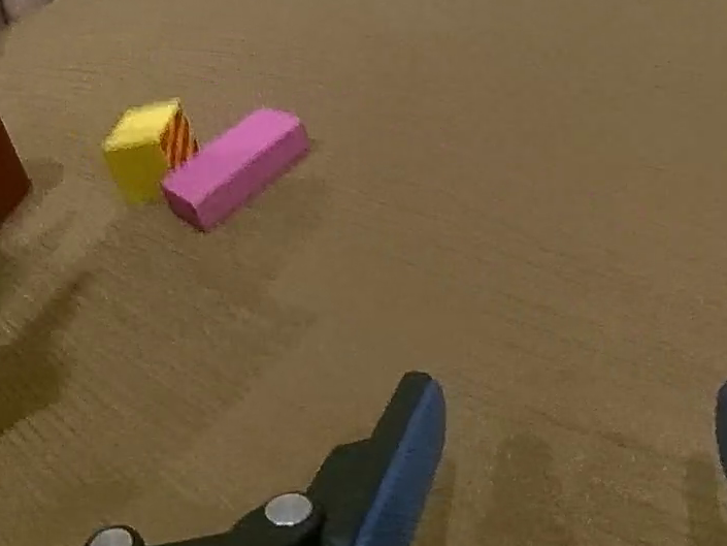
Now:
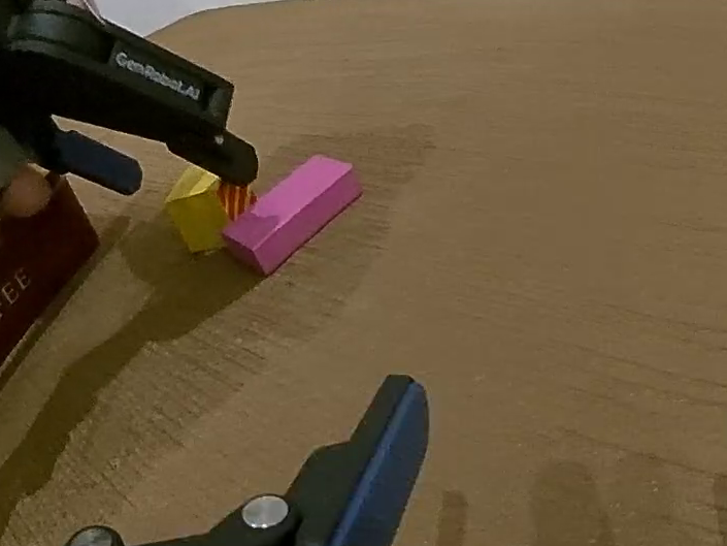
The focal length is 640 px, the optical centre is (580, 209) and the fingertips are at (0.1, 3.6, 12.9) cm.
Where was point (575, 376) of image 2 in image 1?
[533, 348]
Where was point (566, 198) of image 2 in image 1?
[522, 165]
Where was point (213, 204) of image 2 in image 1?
[154, 154]
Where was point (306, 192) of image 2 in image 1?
[251, 145]
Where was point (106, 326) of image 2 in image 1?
[39, 280]
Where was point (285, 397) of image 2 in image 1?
[234, 364]
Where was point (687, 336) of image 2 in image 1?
[646, 317]
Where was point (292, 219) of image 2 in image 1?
[236, 173]
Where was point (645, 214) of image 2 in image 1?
[602, 185]
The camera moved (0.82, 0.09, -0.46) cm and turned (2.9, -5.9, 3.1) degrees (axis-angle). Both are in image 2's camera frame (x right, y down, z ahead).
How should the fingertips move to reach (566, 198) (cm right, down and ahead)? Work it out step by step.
Match in image 1: (522, 165)
Lens distortion: small
With the camera's turn undone = (522, 165) rotated by (-2.9, 5.9, -3.1) degrees = (587, 199)
Shift in x = 587 - 566 = 21 px
Pixels from centre = 587 - 580 = 7 px
Depth = (focal length × move right - pixels from centre × move ahead) / shift = (640 × 0.82 - 7 × (-0.46)) / 21 = (524.8 - (-3.22)) / 21 = 528.02 / 21 = 25.1 cm
Right of the camera = (x - centre x) × depth / focal length = (566 - 580) × 25.1 / 640 = -0.5 cm
Down from the camera = (y - centre y) × depth / focal length = (198 - 209) × 25.1 / 640 = -0.4 cm
Offset = (right, down, depth) - fingertips = (-0.5, -0.4, 25.1) - (0.1, 3.6, 12.9) = (-0.6, -4.0, 12.2) cm
Would the fingertips close on that exact spot? no
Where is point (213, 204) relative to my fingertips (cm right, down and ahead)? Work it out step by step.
Match in image 1: (154, 154)
Lens distortion: too large to triangulate
Depth by eye ≈ 23.9 cm
Right of the camera ≈ -15.5 cm
Down from the camera ≈ -0.2 cm
Offset = (right, down, depth) - fingertips = (-15.5, -0.2, 23.9) - (0.1, 3.6, 12.9) = (-15.6, -3.8, 11.0) cm
Would the fingertips close on that exact spot? no
